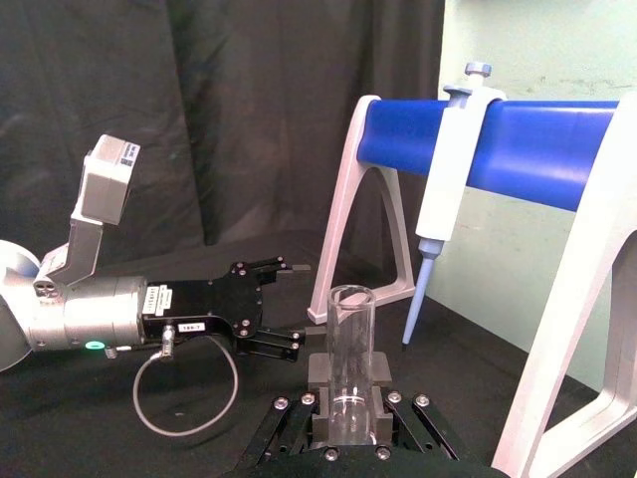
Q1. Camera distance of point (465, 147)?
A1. 29.7 cm

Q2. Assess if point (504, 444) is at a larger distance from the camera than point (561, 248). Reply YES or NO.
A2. NO

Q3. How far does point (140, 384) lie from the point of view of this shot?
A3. 40.4 cm

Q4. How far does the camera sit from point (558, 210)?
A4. 66.8 cm

